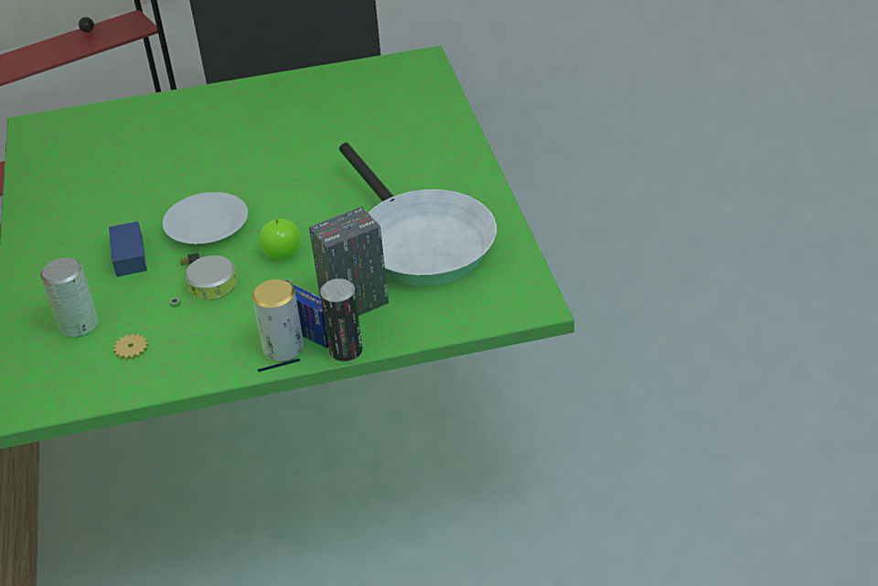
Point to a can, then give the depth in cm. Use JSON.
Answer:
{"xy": [341, 320], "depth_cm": 189.6}

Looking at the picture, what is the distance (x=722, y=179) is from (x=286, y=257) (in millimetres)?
1566

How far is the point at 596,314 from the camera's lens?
9.594 ft

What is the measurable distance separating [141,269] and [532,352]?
40.10 inches

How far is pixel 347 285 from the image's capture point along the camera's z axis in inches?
74.52

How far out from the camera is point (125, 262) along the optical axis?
2.138 m

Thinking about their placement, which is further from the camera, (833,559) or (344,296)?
(833,559)

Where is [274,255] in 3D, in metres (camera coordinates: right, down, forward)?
(-0.284, -0.064, 2.137)

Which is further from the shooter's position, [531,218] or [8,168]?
[531,218]

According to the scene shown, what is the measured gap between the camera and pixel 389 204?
2206 mm

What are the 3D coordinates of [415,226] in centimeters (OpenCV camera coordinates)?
(-4.2, -11.9, 220.9)

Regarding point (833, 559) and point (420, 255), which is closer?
point (420, 255)

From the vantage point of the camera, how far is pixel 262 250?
2.149m

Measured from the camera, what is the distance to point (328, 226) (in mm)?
1960

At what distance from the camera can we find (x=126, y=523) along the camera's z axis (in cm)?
252.1

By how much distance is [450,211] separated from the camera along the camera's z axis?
7.280ft

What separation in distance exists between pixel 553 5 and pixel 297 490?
7.065 ft

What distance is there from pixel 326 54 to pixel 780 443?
1368 millimetres
